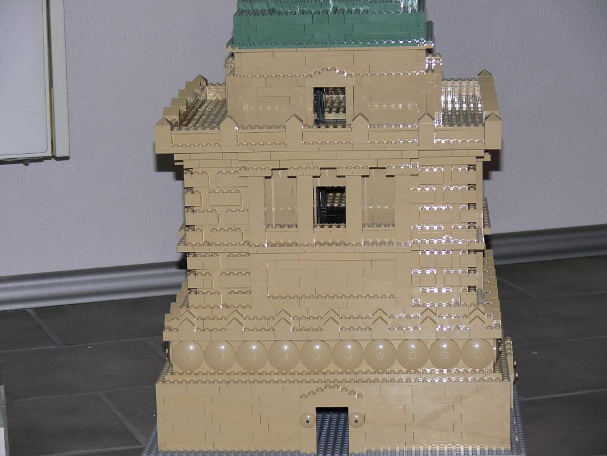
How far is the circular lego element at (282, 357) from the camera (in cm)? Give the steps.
Endpoints: (268, 356), (299, 356)
Real span ≈ 3.2 cm
Span in pixels = 299 - 268 = 31 px
Focal length ≈ 2010 px
Distance from the camera = focal length · real span / span in pixels = 2010 · 3.2 / 31 = 207.5 cm
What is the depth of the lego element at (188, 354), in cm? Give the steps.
Endpoints: (169, 356), (204, 356)
Real span ≈ 3.5 cm
Span in pixels = 204 - 169 = 35 px
Distance from the camera = focal length · real span / span in pixels = 2010 · 3.5 / 35 = 201.0 cm
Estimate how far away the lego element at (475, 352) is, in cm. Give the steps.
Endpoints: (461, 355), (494, 355)
Real span ≈ 3.3 cm
Span in pixels = 494 - 461 = 33 px
Distance from the camera = focal length · real span / span in pixels = 2010 · 3.3 / 33 = 201.0 cm
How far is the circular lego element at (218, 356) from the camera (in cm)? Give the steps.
Endpoints: (204, 356), (235, 356)
Real span ≈ 3.0 cm
Span in pixels = 235 - 204 = 31 px
Distance from the camera = focal length · real span / span in pixels = 2010 · 3.0 / 31 = 194.5 cm
